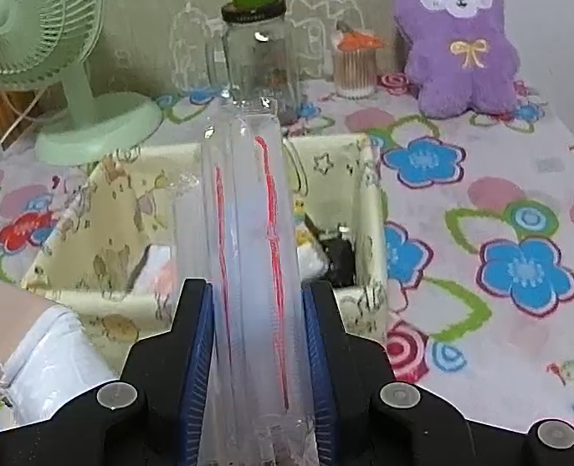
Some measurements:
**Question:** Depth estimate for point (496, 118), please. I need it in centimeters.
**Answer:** 53.9

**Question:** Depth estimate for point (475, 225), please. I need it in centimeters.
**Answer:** 40.4

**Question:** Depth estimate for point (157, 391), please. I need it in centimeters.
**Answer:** 8.3

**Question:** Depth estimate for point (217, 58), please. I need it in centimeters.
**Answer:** 67.8

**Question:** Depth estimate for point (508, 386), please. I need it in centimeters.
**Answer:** 28.5

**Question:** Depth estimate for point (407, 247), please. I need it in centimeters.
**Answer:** 39.7

